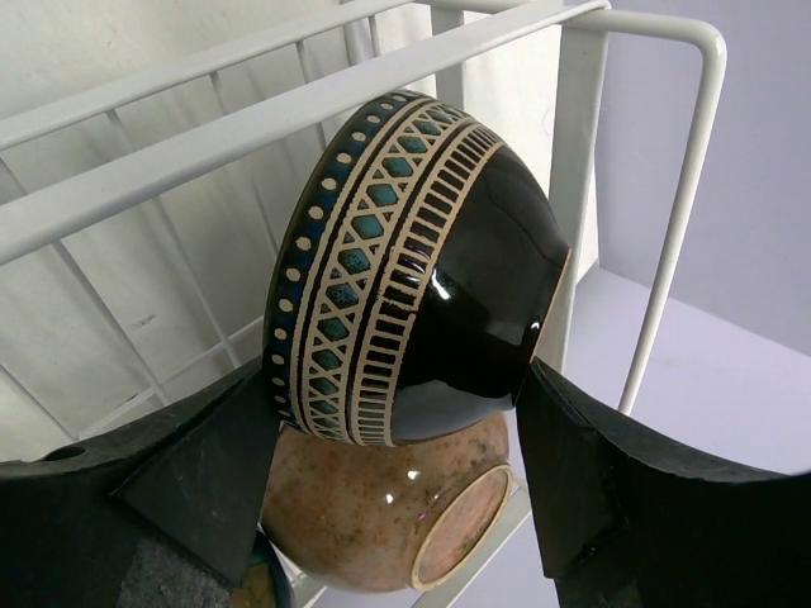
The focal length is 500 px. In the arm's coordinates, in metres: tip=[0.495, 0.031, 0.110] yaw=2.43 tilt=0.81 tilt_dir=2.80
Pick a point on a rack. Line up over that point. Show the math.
Rack: pixel (41, 221)
Where the gripper would land: (397, 363)
Offset right in the image ≈ -0.068 m
Offset up in the image ≈ 0.071 m
Image right, in the arm's axes = (cos(yaw), sin(yaw)) = (cos(2.43), sin(2.43)) = (-0.757, 0.653)
Image up, in the arm's axes = (-sin(yaw), cos(yaw)) = (-0.653, -0.757)
Move = offset right × image right + offset up × image up = -0.068 × (-0.757, 0.653) + 0.071 × (-0.653, -0.757) = (0.005, -0.098) m
Goal = tip + move = (0.495, 0.031) + (0.005, -0.098) = (0.500, -0.067) m
Distance to move = √(0.005² + (-0.098)²) = 0.098 m
Lined up before moving (within 0.02 m)? 0.098 ≥ 0.02, so no
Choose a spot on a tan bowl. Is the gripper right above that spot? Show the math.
Tan bowl: pixel (375, 519)
Where the gripper would land: (397, 363)
Offset right in the image ≈ -0.011 m
Offset up in the image ≈ -0.074 m
Image right, in the arm's axes = (cos(yaw), sin(yaw)) = (cos(2.43), sin(2.43)) = (-0.757, 0.653)
Image up, in the arm's axes = (-sin(yaw), cos(yaw)) = (-0.653, -0.757)
Move = offset right × image right + offset up × image up = -0.011 × (-0.757, 0.653) + (-0.074) × (-0.653, -0.757) = (0.057, 0.049) m
Goal = tip + move = (0.495, 0.031) + (0.057, 0.049) = (0.552, 0.080) m
Distance to move = √(0.057² + 0.049²) = 0.075 m
Lined up (within 0.02 m)? 0.075 ≥ 0.02, so no
